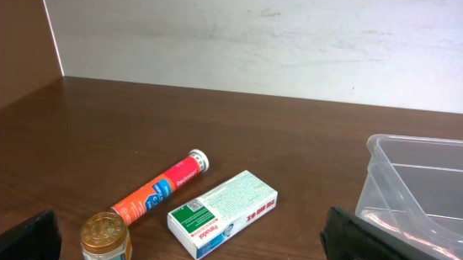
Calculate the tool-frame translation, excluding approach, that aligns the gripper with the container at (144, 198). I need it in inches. left by 2.2, then down by 5.4
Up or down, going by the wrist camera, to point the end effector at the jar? down
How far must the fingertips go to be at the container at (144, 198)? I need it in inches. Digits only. 8.9
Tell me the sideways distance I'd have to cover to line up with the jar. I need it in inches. left by 2.9
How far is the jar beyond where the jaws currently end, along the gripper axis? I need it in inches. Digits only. 3.6
